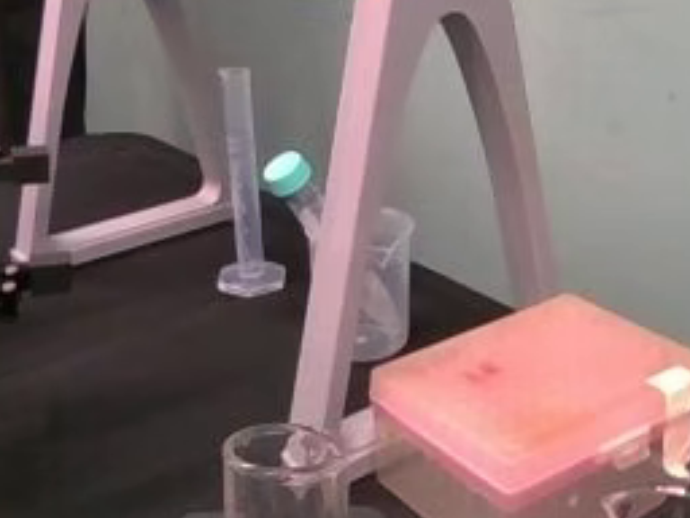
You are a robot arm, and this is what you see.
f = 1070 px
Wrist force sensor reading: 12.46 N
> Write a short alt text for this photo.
Clear lab containers, pale A-shaped frames and a pink-lidded box on a black surface.
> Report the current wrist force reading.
The wrist force sensor reads 12.46 N.
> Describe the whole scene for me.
Clear lab containers, including a graduated cylinder and a beaker holding a capped tube, stand on a black surface. Pale A-shaped frames rise among them, and a box with a pink lid sits at the lower right. A plain grey-green wall is behind.
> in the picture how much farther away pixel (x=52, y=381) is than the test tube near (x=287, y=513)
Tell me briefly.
The front-to-back separation from the test tube near (x=287, y=513) back to pixel (x=52, y=381) is 0.397 m.
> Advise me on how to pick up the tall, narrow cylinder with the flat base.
Grip it gently around its upright body and lift it straight up so that it doesn't tip over.
